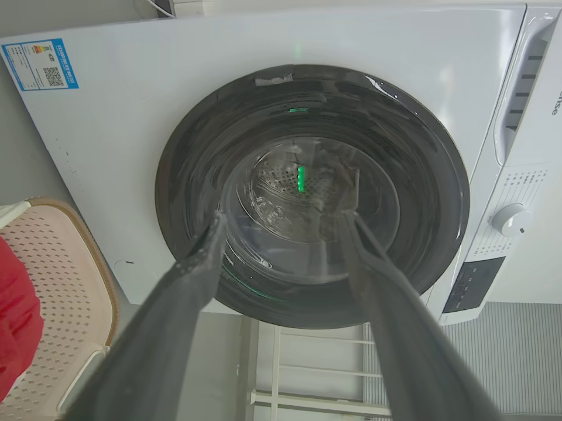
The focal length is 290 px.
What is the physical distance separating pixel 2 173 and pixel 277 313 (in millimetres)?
541

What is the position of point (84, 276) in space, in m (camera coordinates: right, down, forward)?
(-0.332, 0.111, 0.486)

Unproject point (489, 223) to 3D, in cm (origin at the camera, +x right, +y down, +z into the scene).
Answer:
(37.0, 2.3, 49.3)

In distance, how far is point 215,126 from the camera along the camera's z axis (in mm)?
398

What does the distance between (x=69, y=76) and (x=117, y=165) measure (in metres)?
0.151

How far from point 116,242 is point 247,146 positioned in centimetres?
40.4

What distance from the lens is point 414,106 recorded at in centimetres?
34.4

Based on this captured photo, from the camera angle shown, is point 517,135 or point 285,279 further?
point 285,279

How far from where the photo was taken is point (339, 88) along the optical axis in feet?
1.136

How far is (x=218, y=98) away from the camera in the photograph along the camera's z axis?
373 mm

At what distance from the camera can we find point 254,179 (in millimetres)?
517

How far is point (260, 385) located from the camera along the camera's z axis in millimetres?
3521

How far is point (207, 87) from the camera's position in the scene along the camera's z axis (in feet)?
1.291

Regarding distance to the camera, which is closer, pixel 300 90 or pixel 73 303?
pixel 300 90

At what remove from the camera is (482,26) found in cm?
30.8

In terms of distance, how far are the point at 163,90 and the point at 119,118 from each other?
0.098 meters

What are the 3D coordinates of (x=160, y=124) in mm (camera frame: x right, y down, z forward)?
(-186, -133, 441)

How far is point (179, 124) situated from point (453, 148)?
375 mm

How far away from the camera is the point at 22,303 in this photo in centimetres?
43.8

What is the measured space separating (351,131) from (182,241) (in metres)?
0.343

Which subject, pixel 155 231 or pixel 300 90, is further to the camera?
pixel 155 231
